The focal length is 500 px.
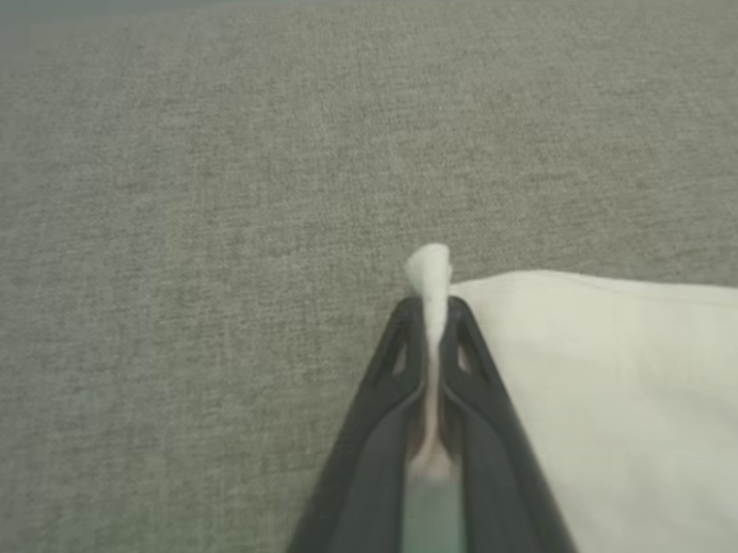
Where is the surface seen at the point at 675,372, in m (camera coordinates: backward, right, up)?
(-0.093, 0.062, -0.019)

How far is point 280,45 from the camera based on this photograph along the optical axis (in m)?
0.156

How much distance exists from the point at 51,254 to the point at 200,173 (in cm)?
3.9

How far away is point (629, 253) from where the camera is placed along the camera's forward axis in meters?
0.113

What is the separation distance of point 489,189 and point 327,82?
5.9cm

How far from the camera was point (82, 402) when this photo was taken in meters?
0.104

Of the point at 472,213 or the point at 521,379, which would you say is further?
the point at 472,213

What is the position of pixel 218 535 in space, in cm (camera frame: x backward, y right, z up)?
(-9.1, -2.7, -4.7)

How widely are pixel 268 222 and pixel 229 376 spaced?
3.8cm

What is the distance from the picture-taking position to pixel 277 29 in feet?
0.527

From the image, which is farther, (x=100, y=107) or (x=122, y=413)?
(x=100, y=107)

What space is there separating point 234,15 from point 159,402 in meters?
0.128

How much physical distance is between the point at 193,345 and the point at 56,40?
12.5 centimetres

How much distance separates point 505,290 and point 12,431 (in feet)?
0.339

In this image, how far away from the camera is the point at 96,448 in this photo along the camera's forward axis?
99mm

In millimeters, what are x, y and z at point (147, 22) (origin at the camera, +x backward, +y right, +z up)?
(-168, -73, 84)

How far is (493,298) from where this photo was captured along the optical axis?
0.101 meters

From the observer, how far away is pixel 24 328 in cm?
11.3

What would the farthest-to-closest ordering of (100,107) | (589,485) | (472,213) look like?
(100,107), (472,213), (589,485)

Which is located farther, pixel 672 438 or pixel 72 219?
pixel 72 219

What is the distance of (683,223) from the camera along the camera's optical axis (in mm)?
117

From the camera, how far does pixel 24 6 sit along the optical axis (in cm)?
40.9

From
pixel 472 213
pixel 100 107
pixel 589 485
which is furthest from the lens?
pixel 100 107
